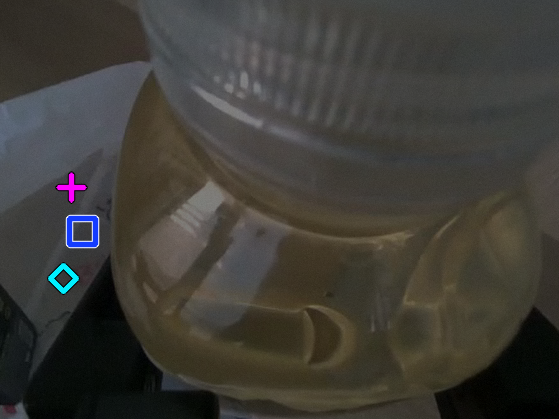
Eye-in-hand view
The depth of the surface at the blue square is 34.9 cm.
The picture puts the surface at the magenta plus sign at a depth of 36.9 cm.
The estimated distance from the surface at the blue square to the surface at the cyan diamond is 4.7 cm.
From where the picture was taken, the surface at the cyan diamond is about 32.1 cm away.
